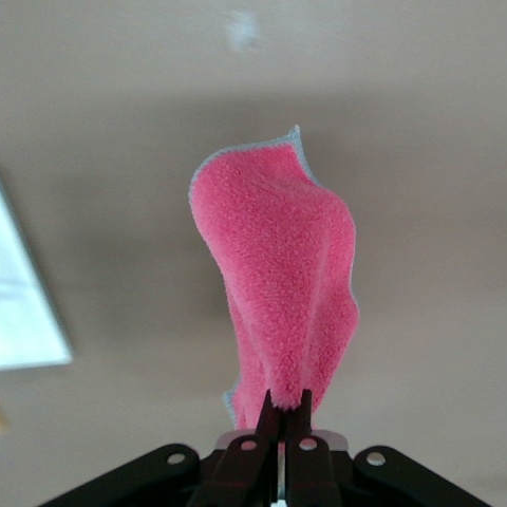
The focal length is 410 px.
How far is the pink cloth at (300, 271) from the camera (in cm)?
18.3
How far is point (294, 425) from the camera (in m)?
0.132
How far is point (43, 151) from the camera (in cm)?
38.0
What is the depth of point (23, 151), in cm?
37.8
